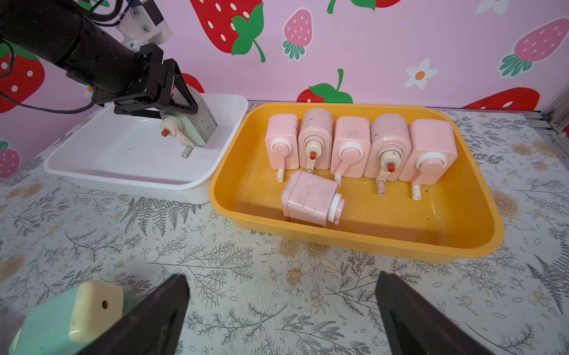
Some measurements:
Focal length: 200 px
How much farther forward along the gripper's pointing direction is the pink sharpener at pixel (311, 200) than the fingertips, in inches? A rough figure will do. 6 inches
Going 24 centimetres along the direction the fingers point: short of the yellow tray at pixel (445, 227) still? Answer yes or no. no
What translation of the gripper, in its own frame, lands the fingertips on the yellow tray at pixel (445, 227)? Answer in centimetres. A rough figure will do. 23 centimetres to the right, then 10 centimetres down, then 16 centimetres forward
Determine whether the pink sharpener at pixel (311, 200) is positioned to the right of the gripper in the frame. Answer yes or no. yes
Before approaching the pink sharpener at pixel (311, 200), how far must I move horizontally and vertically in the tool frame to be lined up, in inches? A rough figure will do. 1 inch to the right / 2 inches down
